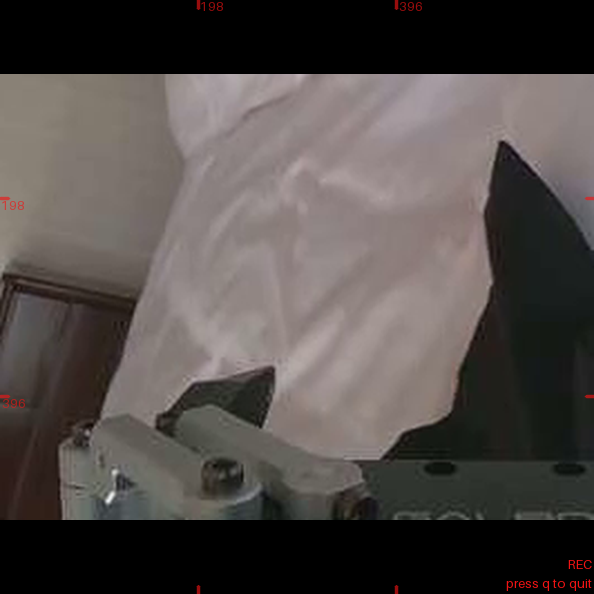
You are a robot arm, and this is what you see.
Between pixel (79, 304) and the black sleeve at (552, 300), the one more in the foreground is the black sleeve at (552, 300).
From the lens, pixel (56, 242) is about 343 cm away.
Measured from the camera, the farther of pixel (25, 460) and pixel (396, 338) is pixel (25, 460).
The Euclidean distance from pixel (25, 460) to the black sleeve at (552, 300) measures 295 cm.
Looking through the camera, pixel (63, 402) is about 305 cm away.
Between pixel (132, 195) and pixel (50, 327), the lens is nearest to pixel (50, 327).
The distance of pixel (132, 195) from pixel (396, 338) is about 311 cm.
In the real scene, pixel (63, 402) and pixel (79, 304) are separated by 32 cm, point to point.
